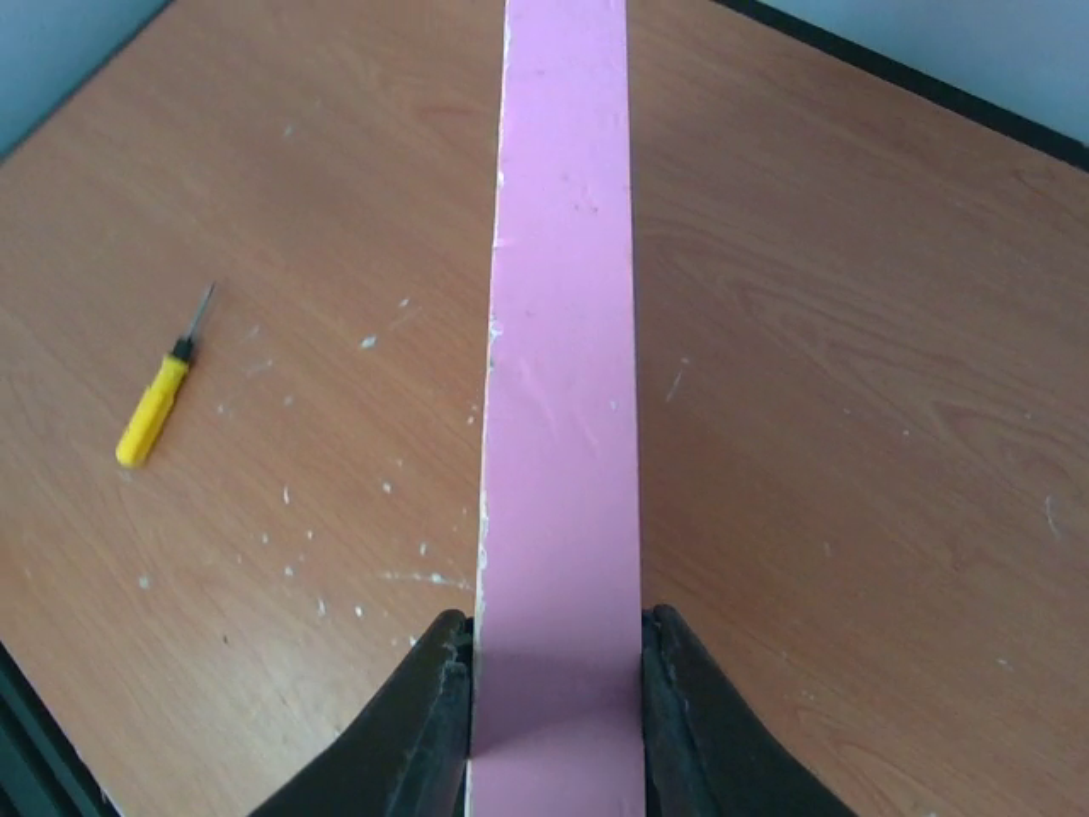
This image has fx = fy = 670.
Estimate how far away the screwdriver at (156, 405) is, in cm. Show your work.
Physical size ≈ 12.4 cm
Endpoints: (124, 467), (202, 318)
Apparent size = √((202 - 124)² + (467 - 318)²) = 168 px
Depth = focal length · physical size / apparent size = 670 · 12.4 / 168 = 49.5 cm
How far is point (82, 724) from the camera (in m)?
0.427
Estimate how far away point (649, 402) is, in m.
0.427
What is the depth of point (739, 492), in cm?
39.9
